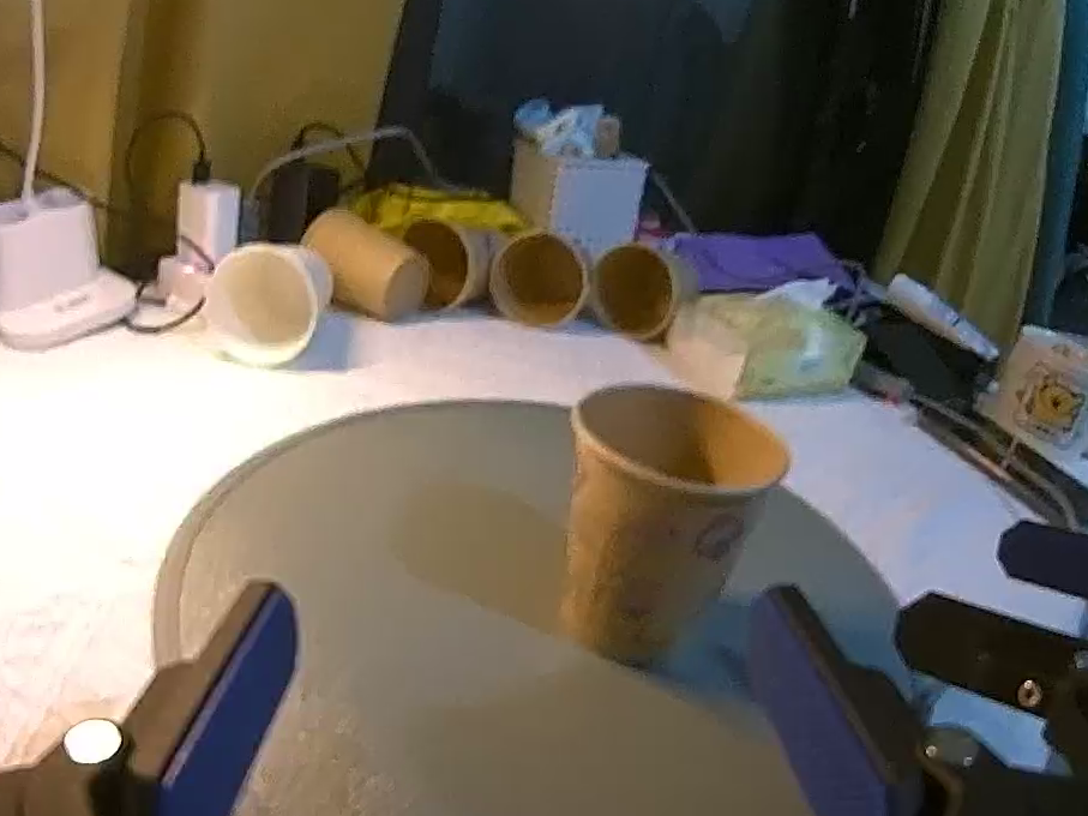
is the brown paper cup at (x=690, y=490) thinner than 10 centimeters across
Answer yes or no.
Yes.
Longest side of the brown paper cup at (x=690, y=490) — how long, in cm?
9.5 centimeters.
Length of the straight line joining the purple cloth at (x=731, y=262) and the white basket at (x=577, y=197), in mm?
170 millimeters.
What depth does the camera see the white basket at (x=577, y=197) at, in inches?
24.6 inches.
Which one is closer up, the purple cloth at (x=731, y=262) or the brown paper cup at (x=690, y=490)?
The brown paper cup.
